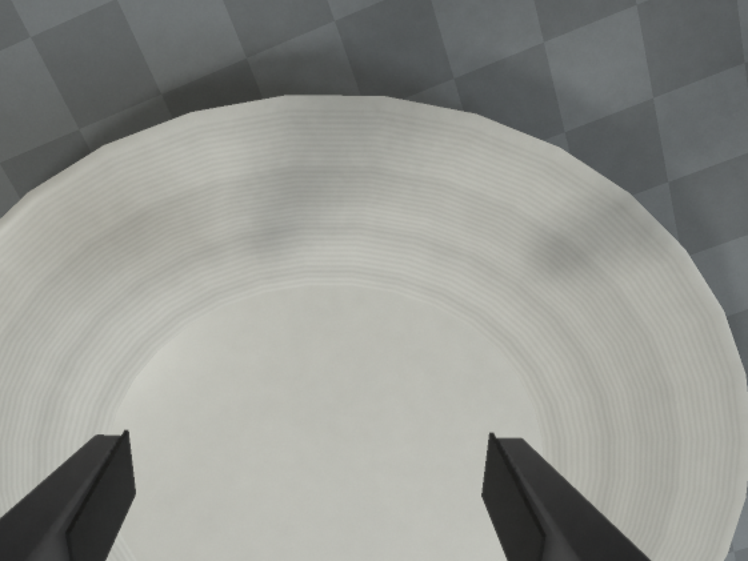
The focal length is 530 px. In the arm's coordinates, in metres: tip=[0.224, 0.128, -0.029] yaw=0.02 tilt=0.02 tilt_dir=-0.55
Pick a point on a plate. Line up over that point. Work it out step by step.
Plate: pixel (326, 352)
Where the gripper would land: (308, 332)
Error right in the image ≈ 0.005 m
Error up in the image ≈ -0.007 m
Image right, in the arm's axes = (cos(yaw), sin(yaw)) = (cos(0.02), sin(0.02)) = (1.000, 0.020)
Image up, in the arm's axes = (-sin(yaw), cos(yaw)) = (-0.020, 1.000)
Move = error right · image right + error up · image up = 0.005 · (1.000, 0.020) + (-0.007) · (-0.020, 1.000) = (0.005, -0.007) m
Goal = tip + move = (0.224, 0.128) + (0.005, -0.007) = (0.229, 0.121) m
Distance to move = √(0.005² + (-0.007)²) = 0.009 m
Lined up before moving (within 0.02 m)? 0.009 < 0.02, so yes
